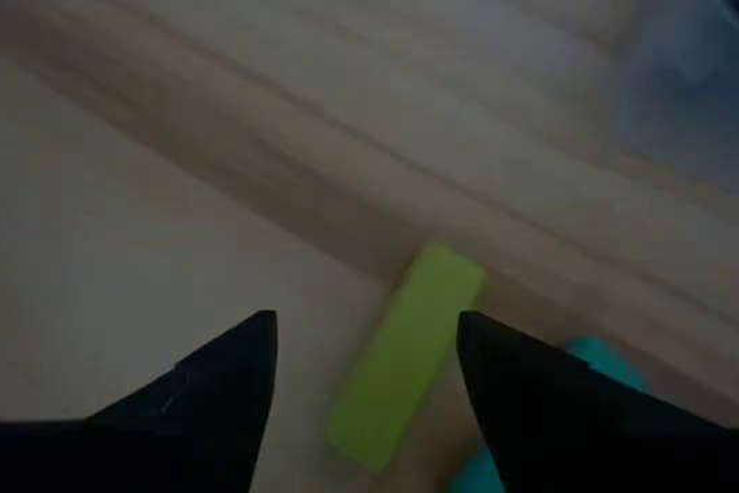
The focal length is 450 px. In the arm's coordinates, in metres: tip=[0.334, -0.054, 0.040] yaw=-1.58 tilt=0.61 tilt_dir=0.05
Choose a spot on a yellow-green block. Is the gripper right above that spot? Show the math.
Yellow-green block: pixel (398, 367)
Spot straight below the gripper: (363, 335)
Gap right in the image ≈ 0.011 m
Gap up in the image ≈ -0.011 m
Image right, in the arm's axes = (cos(yaw), sin(yaw)) = (cos(-1.58), sin(-1.58)) = (-0.009, -1.000)
Image up, in the arm's axes = (-sin(yaw), cos(yaw)) = (1.000, -0.009)
Move = gap right × image right + gap up × image up = 0.011 × (-0.009, -1.000) + (-0.011) × (1.000, -0.009) = (-0.011, -0.011) m
Target = tip + move = (0.334, -0.054) + (-0.011, -0.011) = (0.323, -0.065) m
Distance to move = √((-0.011)² + (-0.011)²) = 0.016 m
Lined up (within 0.02 m)? 0.016 < 0.02, so yes
